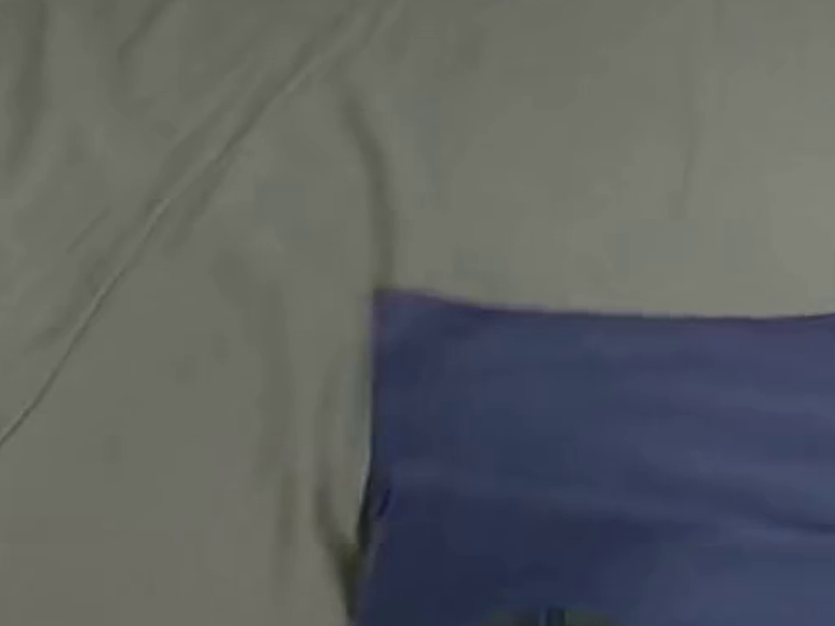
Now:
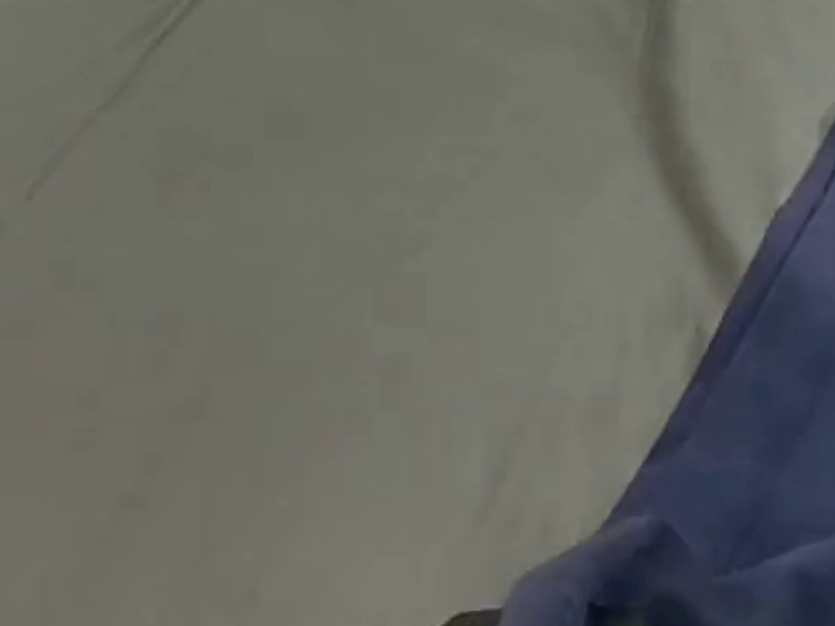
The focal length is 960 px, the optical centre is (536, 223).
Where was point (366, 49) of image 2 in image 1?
[118, 507]
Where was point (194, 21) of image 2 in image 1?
out of view
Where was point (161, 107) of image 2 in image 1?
out of view
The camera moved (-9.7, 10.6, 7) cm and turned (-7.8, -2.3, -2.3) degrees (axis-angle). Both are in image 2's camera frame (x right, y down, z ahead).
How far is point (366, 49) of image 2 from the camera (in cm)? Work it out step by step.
Match in image 1: (118, 507)
Lens distortion: too large to triangulate
Depth by eye ≈ 27.8 cm
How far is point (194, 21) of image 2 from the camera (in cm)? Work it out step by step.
Match in image 1: out of view, so can't triangulate
Depth by eye ≈ 28.0 cm
